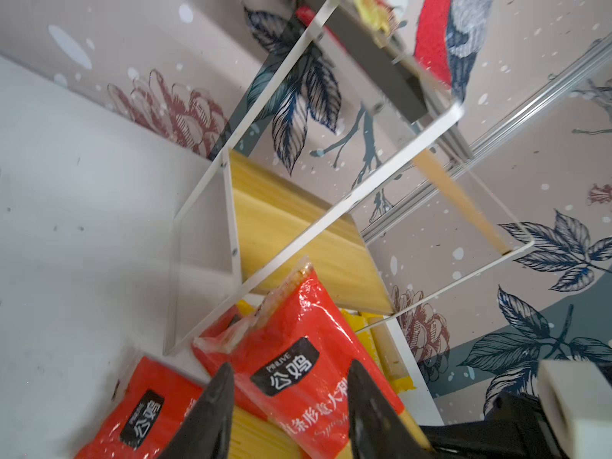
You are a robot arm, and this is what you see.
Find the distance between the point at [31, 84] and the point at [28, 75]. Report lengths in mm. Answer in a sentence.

It's about 17 mm.

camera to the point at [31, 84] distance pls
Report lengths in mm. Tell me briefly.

About 365 mm from the camera.

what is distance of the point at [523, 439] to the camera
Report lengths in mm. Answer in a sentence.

It's roughly 173 mm from the lens.

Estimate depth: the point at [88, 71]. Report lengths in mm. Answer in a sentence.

It's roughly 429 mm from the lens.

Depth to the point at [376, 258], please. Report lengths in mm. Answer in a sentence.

It's about 987 mm away.

